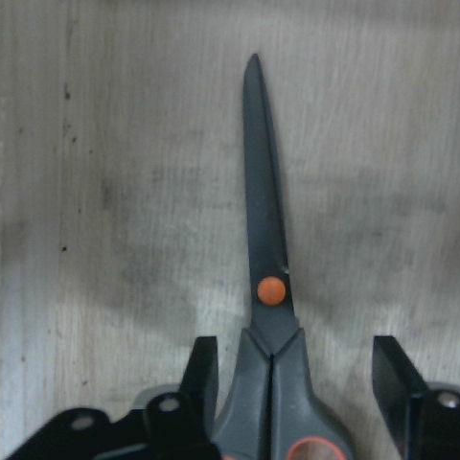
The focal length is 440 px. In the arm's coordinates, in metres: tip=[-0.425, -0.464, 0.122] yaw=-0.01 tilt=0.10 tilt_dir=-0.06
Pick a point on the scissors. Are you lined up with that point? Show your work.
Scissors: pixel (273, 414)
Going straight down, the gripper lands at: (294, 390)
Gap right in the image: about -0.009 m
Gap up in the image: about -0.004 m
Image right, in the arm's axes = (cos(yaw), sin(yaw)) = (cos(-0.01), sin(-0.01)) = (1.000, -0.010)
Image up, in the arm's axes = (-sin(yaw), cos(yaw)) = (0.010, 1.000)
Move = gap right * image right + gap up * image up = -0.009 * (1.000, -0.010) + (-0.004) * (0.010, 1.000) = (-0.009, -0.004) m
Target = tip + move = (-0.425, -0.464) + (-0.009, -0.004) = (-0.434, -0.468) m
Distance to move = sqrt((-0.009)^2 + (-0.004)^2) = 0.010 m
Lined up (within 0.02 m)? 0.010 < 0.02, so yes
